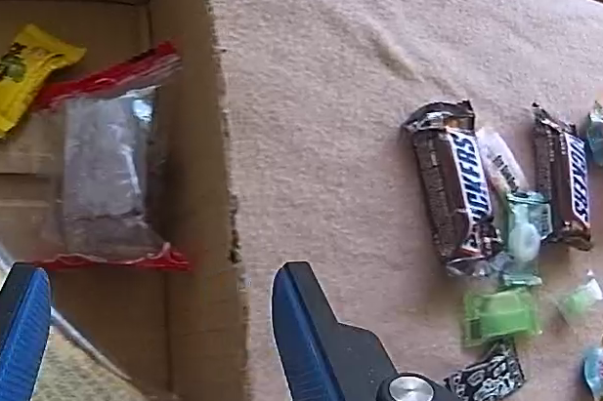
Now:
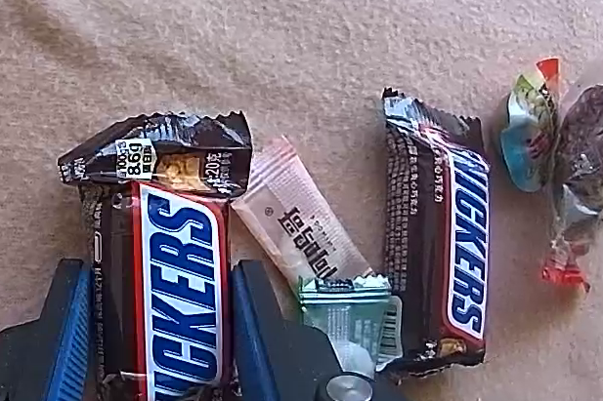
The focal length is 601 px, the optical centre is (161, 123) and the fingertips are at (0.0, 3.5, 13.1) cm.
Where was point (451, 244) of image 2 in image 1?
[570, 176]
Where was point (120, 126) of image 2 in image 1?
[426, 107]
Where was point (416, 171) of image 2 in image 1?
[551, 141]
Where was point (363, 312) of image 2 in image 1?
[533, 209]
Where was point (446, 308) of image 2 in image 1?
[571, 206]
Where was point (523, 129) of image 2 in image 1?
[598, 128]
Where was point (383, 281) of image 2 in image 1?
[540, 195]
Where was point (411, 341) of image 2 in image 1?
[557, 223]
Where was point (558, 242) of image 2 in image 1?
out of view
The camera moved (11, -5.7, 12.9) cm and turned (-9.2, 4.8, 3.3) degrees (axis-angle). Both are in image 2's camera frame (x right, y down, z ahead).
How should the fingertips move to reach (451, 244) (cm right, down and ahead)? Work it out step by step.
Match in image 1: (570, 176)
Lens distortion: large, but it has little effect on this depth
Without the rotation = (570, 176) rotated by (9.2, -4.8, -3.3) degrees = (500, 58)
Parallax in y = 58 - 244 = -186 px
Pixels from centre = 58 - 123 = -65 px
Depth = (focal length · move down - pixels from centre · move ahead) / parallax = (601 · (-5.7) - (-65) · 12.9) / (-186) = (-3425.7 - (-838.5)) / (-186) = -2587.2 / (-186) = 13.9 cm
Right of the camera ≈ 7.4 cm
Down from the camera ≈ 3.1 cm
Offset = (right, down, depth) - fingertips = (7.4, 3.1, 13.9) - (0.0, 3.5, 13.1) = (7.4, -0.4, 0.8) cm
Would the fingertips close on that exact spot? no
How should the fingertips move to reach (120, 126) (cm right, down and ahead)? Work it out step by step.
Match in image 1: (426, 107)
Lens distortion: too large to triangulate
Estimated depth ≈ 12.8 cm
Right of the camera = (x - centre x) · depth / focal length = (120 - 161) · 12.8 / 601 = -0.9 cm
Down from the camera = (y - centre y) · depth / focal length = (126 - 123) · 12.8 / 601 = 0.1 cm
Offset = (right, down, depth) - fingertips = (-0.9, 0.1, 12.8) - (0.0, 3.5, 13.1) = (-0.9, -3.4, -0.3) cm
Would the fingertips close on that exact spot? no
